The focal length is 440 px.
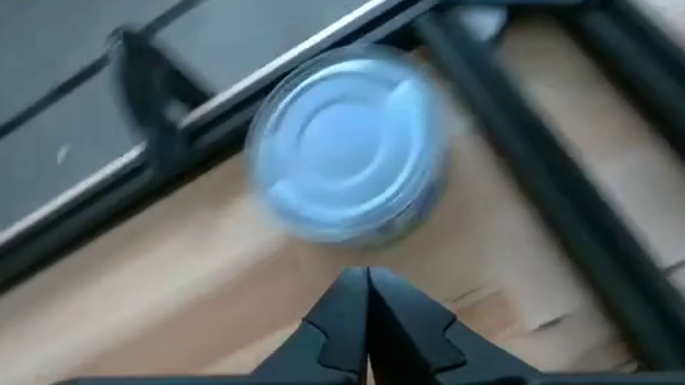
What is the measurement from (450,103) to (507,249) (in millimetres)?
74

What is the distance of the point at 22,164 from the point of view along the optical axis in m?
1.503

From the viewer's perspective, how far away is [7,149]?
1561mm

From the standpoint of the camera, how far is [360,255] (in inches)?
8.24

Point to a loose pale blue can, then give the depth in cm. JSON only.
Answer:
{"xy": [350, 148], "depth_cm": 19.6}

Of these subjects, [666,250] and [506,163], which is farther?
[506,163]

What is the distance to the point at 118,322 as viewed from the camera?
0.238 metres

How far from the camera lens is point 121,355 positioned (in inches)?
9.07

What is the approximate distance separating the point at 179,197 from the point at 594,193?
8.15 inches

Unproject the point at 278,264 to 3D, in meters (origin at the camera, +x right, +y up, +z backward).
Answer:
(-0.033, -0.036, -0.221)

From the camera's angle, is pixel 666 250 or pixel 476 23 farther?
pixel 476 23

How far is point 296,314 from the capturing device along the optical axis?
0.688ft

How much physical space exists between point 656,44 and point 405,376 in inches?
7.29

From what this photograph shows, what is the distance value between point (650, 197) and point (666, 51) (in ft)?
0.195

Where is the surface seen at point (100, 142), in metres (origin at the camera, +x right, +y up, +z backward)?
(-0.786, 0.162, -1.411)

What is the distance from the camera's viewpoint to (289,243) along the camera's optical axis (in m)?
0.223

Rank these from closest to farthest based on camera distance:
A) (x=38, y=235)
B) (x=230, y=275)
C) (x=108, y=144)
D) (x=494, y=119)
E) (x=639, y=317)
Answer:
(x=639, y=317) < (x=494, y=119) < (x=230, y=275) < (x=38, y=235) < (x=108, y=144)

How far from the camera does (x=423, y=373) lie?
0.061 m
